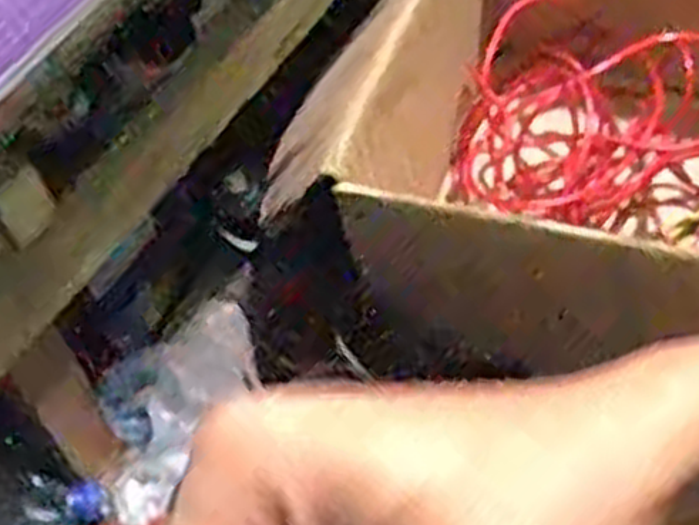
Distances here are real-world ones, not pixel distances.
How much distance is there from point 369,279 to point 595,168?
0.874ft

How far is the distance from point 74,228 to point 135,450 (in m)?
0.18

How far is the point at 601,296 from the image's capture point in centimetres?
71.6

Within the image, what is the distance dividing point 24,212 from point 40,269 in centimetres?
4.3

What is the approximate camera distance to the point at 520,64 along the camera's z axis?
0.99 meters

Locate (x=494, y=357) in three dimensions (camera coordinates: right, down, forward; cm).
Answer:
(10.2, 6.7, 76.9)

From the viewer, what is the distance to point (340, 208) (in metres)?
0.77

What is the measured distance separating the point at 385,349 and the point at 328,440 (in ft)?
1.97

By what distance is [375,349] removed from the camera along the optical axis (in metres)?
0.81

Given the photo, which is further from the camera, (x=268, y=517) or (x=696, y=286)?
(x=696, y=286)

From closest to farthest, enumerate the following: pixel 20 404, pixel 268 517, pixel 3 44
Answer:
pixel 268 517 → pixel 3 44 → pixel 20 404

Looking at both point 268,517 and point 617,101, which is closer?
point 268,517

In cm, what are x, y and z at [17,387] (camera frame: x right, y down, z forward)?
(-22.9, 8.7, 77.3)

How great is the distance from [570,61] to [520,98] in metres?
0.06

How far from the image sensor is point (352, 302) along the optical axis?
0.81 meters

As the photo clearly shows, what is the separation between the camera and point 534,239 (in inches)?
28.24

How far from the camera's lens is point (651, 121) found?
987 mm

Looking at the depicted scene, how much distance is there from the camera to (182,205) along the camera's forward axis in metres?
0.88

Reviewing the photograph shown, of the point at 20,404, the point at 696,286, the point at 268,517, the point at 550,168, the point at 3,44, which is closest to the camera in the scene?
the point at 268,517

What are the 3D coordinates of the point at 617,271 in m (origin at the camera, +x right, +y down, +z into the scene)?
(0.173, 0.005, 0.706)

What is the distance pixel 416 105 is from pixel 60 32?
0.45 meters

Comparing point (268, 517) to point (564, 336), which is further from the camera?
point (564, 336)

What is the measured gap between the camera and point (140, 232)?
0.85 metres
